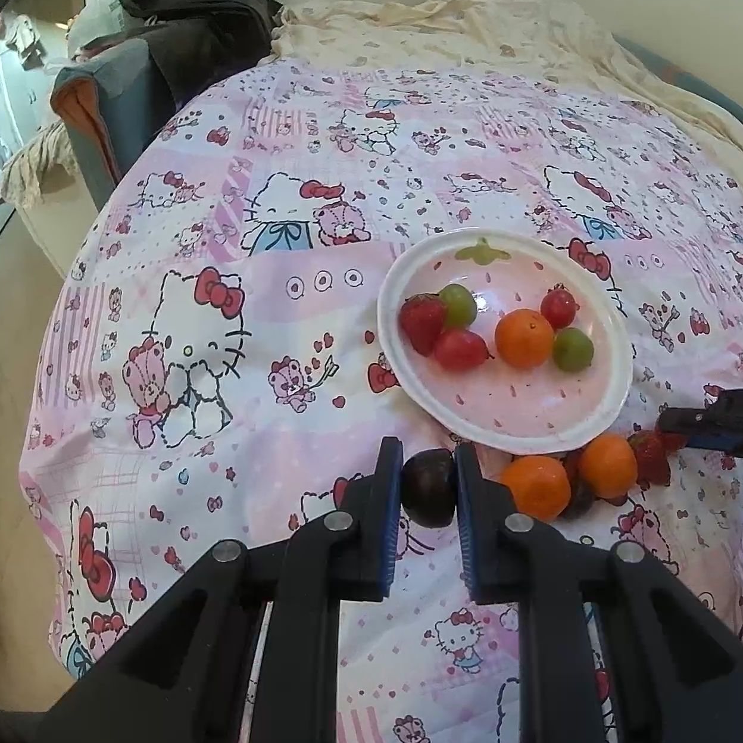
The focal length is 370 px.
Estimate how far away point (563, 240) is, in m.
0.32
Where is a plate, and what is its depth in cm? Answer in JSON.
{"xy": [544, 408], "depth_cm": 25.0}
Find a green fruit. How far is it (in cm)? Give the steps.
Position in the image: (574, 349)
Edges: (573, 327), (573, 372)
Apparent size = 372 − 327 = 45 px
Real size ≈ 3.4 cm
Distance from the camera = focal length × real size / apparent size = 370 × 3.4 / 45 = 28.0 cm
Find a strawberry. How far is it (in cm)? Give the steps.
Position in the image: (422, 314)
Edges: (410, 343), (431, 294)
Apparent size = √((431 − 410)² + (343 − 294)²) = 53 px
Real size ≈ 3.6 cm
Distance from the camera = focal length × real size / apparent size = 370 × 3.6 / 53 = 25.1 cm
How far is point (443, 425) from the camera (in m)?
0.21
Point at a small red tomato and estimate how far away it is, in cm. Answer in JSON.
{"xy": [558, 306], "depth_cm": 27.5}
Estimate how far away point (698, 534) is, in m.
0.18
